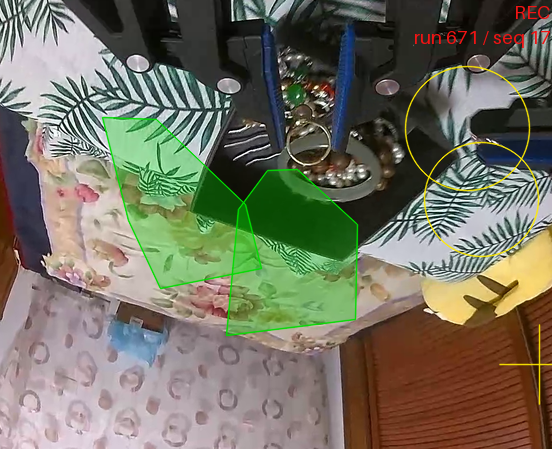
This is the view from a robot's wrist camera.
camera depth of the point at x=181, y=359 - 174.1 cm
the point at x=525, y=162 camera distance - 10.8 cm
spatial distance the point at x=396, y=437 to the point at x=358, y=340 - 51.9 cm
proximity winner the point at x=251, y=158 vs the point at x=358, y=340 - The point at x=251, y=158
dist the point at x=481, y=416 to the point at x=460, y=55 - 101.4 cm
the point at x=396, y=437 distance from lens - 87.4 cm
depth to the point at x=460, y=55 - 5.9 cm
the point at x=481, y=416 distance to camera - 60.8 cm
